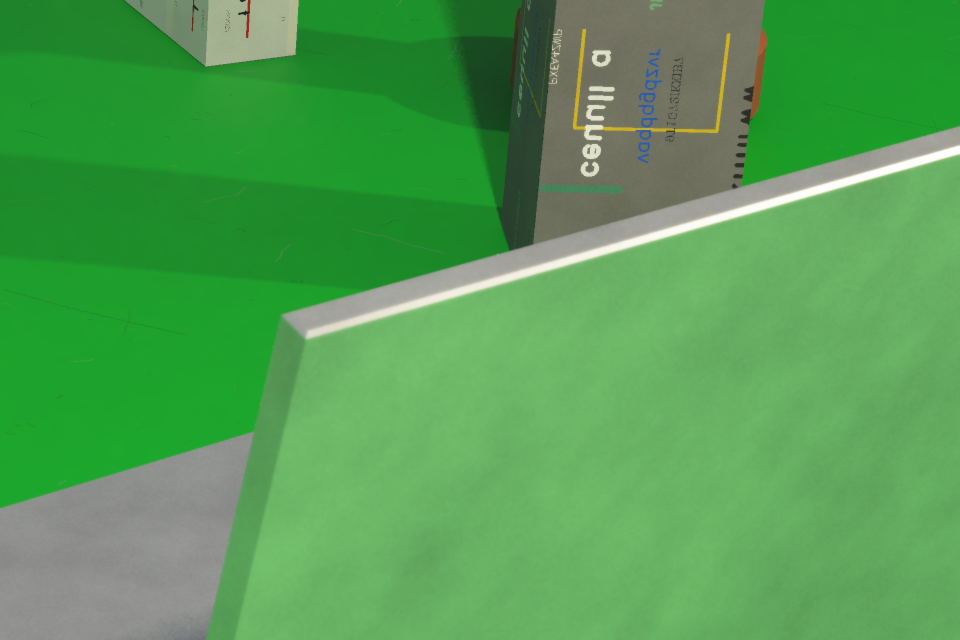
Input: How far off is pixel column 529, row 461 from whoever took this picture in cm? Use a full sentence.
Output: The camera is separated from pixel column 529, row 461 by 68.3 cm.
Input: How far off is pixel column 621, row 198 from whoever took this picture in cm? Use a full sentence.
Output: The camera is separated from pixel column 621, row 198 by 114.0 cm.
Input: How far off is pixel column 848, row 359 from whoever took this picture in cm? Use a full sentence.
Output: The camera is separated from pixel column 848, row 359 by 74.1 cm.
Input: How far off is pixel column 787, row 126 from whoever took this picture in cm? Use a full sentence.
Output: The camera is separated from pixel column 787, row 126 by 132.4 cm.
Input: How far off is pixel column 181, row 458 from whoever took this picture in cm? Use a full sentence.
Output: The camera is separated from pixel column 181, row 458 by 100.8 cm.
